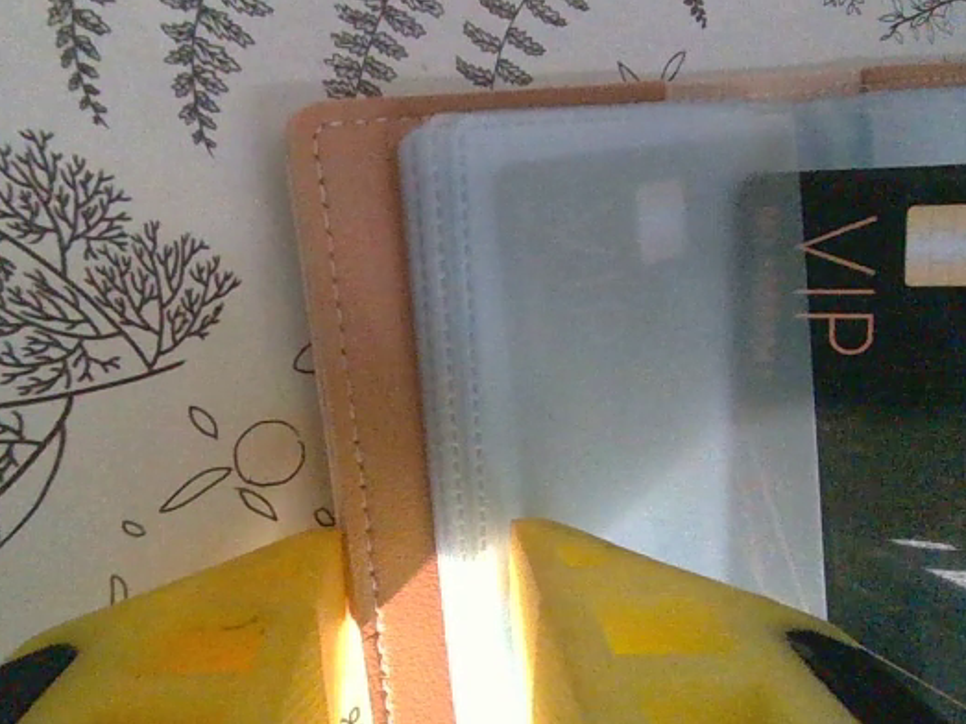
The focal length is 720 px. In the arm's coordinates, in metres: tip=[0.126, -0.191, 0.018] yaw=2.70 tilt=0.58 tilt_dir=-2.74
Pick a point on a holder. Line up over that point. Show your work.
Holder: at (353, 314)
Spot straight below the gripper: (428, 559)
Error right in the picture ≈ -0.010 m
Error up in the picture ≈ 0.032 m
Picture right, in the arm's axes = (cos(yaw), sin(yaw)) = (cos(2.70), sin(2.70)) = (-0.904, 0.427)
Picture up, in the arm's axes = (-sin(yaw), cos(yaw)) = (-0.427, -0.904)
Move = error right × picture right + error up × picture up = -0.010 × (-0.904, 0.427) + 0.032 × (-0.427, -0.904) = (-0.005, -0.033) m
Target = tip + move = (0.126, -0.191) + (-0.005, -0.033) = (0.121, -0.224) m
Distance to move = √((-0.005)² + (-0.033)²) = 0.033 m
Lined up already (within 0.02 m)? 0.033 ≥ 0.02, so no
